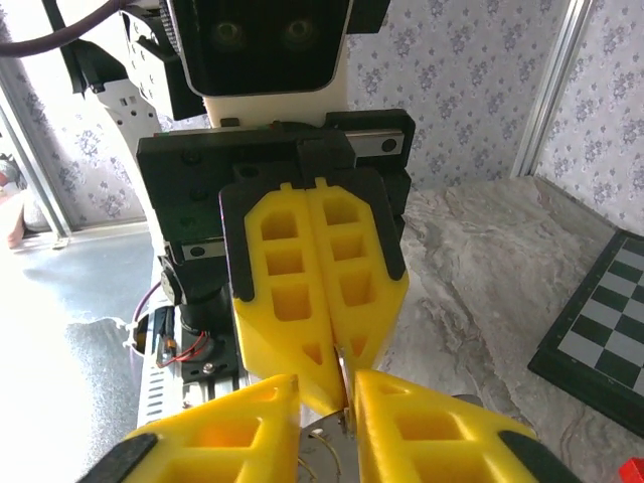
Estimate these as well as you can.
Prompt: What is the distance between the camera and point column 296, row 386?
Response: Around 8.5cm

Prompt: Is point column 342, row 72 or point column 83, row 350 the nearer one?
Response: Point column 342, row 72

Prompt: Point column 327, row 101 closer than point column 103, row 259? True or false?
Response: True

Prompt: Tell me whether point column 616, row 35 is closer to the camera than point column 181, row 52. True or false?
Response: False

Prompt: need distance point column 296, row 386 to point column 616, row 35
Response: Around 92.6cm

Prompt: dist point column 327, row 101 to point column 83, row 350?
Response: Around 53.4cm

